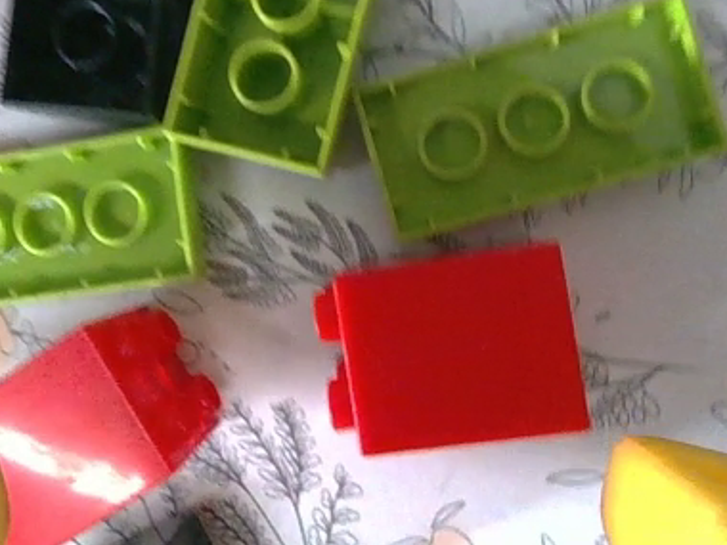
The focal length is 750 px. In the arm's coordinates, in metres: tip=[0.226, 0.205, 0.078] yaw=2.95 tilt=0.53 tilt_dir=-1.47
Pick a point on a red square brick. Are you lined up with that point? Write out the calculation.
Red square brick: pixel (454, 347)
Where the gripper would land: (338, 416)
Gap right in the image ≈ 0.019 m
Gap up in the image ≈ 0.012 m
Image right, in the arm's axes = (cos(yaw), sin(yaw)) = (cos(2.95), sin(2.95)) = (-0.982, 0.190)
Image up, in the arm's axes = (-sin(yaw), cos(yaw)) = (-0.190, -0.982)
Move = gap right · image right + gap up · image up = 0.019 · (-0.982, 0.190) + 0.012 · (-0.190, -0.982) = (-0.021, -0.008) m
Target = tip + move = (0.226, 0.205) + (-0.021, -0.008) = (0.205, 0.197) m
Distance to move = √((-0.021)² + (-0.008)²) = 0.022 m
Lined up (within 0.02 m)? 0.022 ≥ 0.02, so no
